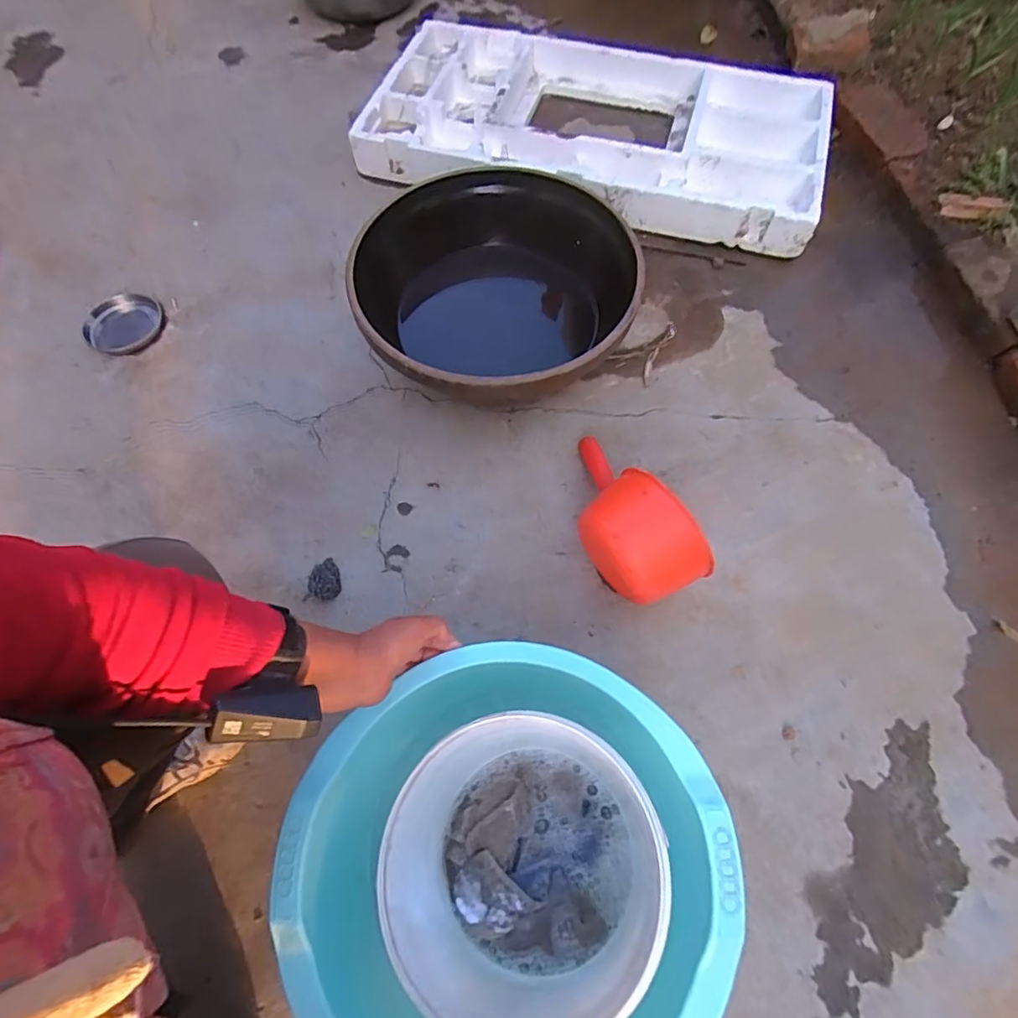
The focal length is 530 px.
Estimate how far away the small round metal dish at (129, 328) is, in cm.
97.7
